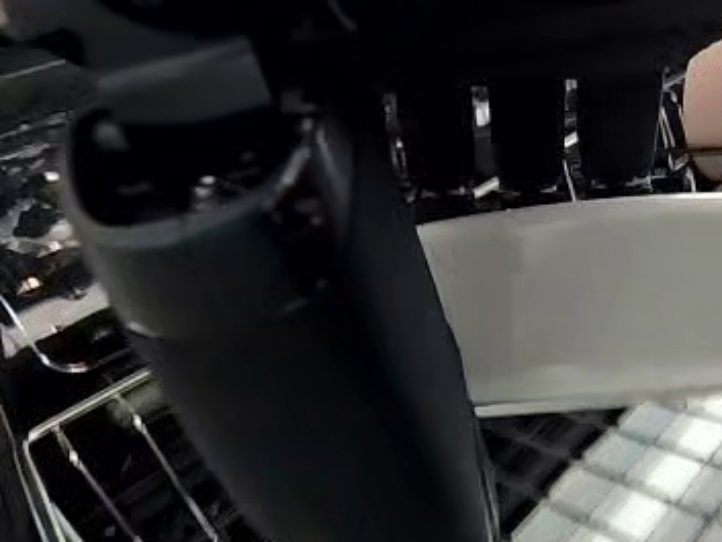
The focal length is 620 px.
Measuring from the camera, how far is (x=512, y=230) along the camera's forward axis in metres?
0.097

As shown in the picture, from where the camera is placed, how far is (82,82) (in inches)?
7.71

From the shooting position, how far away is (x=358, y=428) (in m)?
0.071

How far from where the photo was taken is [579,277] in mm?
96

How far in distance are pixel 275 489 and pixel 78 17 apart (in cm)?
5.3

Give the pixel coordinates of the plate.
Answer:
(671, 297)

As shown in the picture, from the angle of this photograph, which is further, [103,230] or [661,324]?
[661,324]

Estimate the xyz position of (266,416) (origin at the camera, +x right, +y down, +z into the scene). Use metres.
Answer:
(-0.010, 0.016, 0.069)

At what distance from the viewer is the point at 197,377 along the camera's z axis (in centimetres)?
6.7

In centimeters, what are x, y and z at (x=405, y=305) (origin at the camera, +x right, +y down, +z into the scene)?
(0.5, 0.4, 6.9)

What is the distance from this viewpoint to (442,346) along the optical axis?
2.95 inches

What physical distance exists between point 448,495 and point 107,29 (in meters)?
0.065

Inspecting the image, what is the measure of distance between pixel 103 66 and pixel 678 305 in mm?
87

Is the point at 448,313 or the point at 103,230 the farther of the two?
the point at 448,313

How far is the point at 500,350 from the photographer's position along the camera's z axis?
3.89 inches

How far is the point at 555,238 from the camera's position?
95 mm

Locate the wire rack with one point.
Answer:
(140, 512)

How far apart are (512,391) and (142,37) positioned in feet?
0.242
